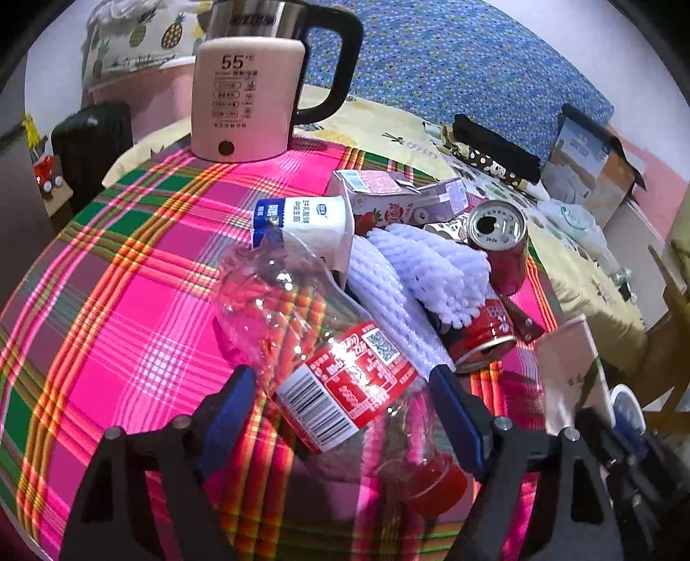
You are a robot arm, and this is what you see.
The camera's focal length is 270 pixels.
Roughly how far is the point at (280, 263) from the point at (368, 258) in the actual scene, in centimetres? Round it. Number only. 7
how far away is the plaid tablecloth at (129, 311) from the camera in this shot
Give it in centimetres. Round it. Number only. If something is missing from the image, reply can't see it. 13
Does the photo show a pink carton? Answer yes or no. yes
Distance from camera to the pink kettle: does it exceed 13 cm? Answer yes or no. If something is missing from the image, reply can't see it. yes
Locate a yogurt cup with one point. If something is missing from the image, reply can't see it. (311, 220)
